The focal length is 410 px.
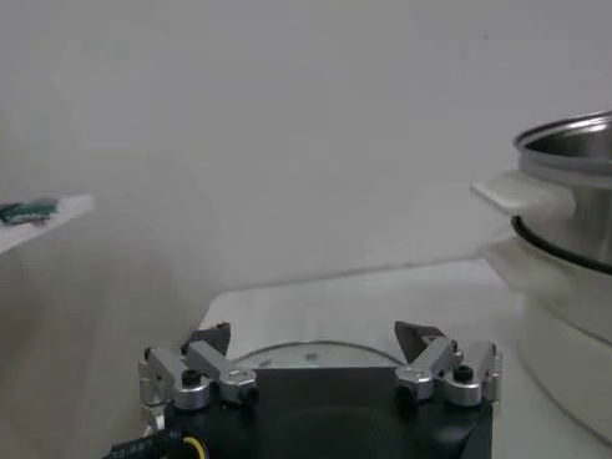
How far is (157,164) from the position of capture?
631 millimetres

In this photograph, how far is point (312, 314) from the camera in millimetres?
567

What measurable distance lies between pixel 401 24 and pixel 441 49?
0.214 ft

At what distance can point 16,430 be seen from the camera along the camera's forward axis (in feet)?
2.596

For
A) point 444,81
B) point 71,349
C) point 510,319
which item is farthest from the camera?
point 71,349

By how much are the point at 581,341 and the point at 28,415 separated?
3.065 ft

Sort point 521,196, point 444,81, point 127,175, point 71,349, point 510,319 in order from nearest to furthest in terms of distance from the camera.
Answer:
point 521,196 → point 510,319 → point 444,81 → point 127,175 → point 71,349

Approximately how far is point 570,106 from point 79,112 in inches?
28.38

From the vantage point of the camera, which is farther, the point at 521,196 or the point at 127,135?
the point at 127,135

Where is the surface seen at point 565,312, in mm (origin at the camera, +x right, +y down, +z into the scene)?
(195, 62, 311)

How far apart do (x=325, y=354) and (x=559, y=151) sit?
320 mm

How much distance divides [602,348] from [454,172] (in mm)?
373

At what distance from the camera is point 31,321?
2.355ft

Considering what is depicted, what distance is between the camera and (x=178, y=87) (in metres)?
0.596

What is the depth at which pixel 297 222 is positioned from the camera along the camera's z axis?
2.149 feet

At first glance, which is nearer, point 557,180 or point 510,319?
point 557,180

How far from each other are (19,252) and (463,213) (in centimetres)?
73.8

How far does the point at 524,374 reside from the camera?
1.302ft

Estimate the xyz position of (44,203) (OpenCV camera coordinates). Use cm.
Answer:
(-31.1, -3.0, 47.3)

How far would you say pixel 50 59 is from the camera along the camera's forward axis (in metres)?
0.587

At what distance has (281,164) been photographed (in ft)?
2.057

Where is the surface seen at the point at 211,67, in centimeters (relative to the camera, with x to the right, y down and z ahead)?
(-13.7, -23.2, 58.6)

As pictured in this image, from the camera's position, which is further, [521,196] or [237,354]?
[237,354]
